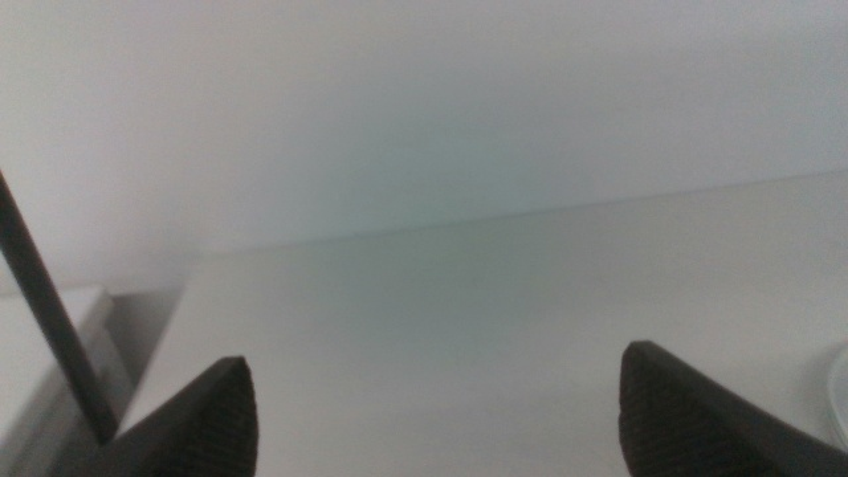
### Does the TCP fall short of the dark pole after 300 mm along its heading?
nope

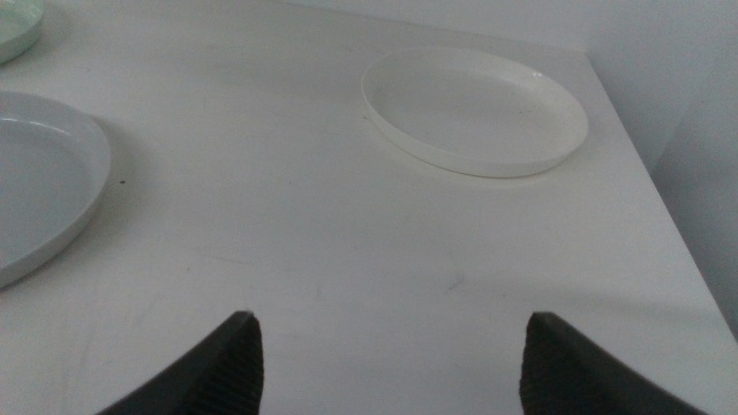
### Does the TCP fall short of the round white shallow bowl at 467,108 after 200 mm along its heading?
yep

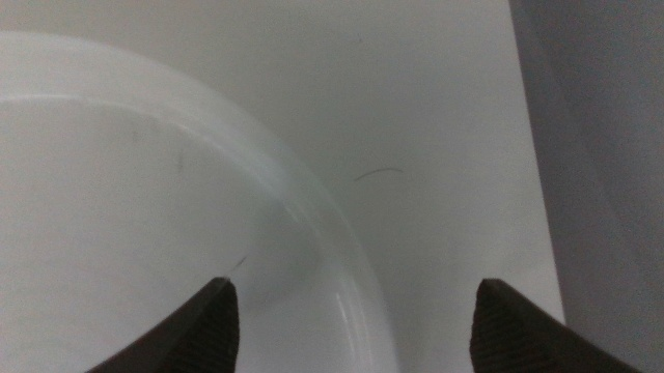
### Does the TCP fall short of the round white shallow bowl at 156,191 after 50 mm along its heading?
nope

